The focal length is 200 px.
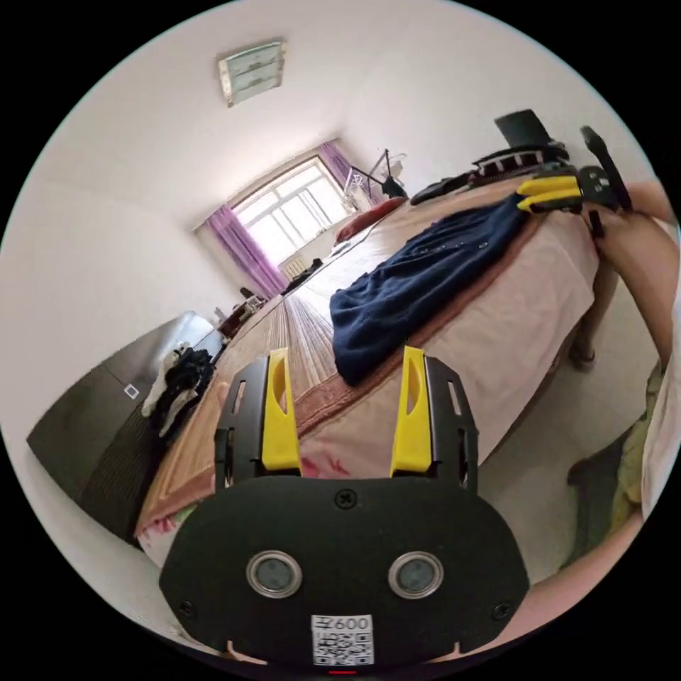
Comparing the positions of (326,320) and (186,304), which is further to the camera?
(186,304)

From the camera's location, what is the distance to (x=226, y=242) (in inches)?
156.36

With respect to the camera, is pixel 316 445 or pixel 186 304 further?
pixel 186 304

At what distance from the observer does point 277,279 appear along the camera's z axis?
182.00 inches

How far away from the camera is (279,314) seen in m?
1.160

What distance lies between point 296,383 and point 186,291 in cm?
323.0

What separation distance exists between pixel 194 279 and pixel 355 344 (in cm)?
385.3

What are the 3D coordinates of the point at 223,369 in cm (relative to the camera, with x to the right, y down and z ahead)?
(-71.2, 14.1, 106.7)

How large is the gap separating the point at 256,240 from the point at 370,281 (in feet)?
16.799

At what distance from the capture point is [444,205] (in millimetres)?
751

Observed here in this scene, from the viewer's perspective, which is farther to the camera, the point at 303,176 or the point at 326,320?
the point at 303,176

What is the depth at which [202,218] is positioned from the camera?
345.4cm

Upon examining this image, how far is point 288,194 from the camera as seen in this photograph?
163.03 inches

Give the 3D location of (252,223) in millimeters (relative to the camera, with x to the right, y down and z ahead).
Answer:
(-2250, -3056, 4190)

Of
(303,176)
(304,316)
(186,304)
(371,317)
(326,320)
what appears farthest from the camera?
(303,176)

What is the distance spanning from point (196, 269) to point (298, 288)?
9.896 feet

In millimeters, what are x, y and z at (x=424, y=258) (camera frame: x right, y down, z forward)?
(178, -191, 393)

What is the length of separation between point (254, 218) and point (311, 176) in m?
1.858

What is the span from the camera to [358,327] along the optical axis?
31.4cm

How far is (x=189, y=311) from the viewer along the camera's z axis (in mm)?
2223

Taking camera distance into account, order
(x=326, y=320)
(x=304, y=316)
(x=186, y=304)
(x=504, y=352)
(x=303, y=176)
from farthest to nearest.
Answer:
1. (x=303, y=176)
2. (x=186, y=304)
3. (x=304, y=316)
4. (x=326, y=320)
5. (x=504, y=352)

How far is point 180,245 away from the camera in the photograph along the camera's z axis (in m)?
2.808

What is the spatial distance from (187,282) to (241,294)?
2.080 metres
